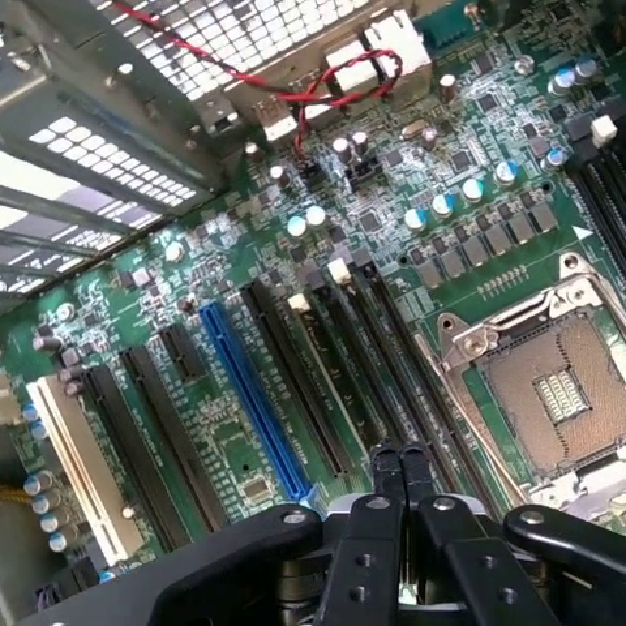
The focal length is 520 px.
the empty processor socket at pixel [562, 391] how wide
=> 1.9 in
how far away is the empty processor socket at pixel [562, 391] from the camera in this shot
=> 8.3 in
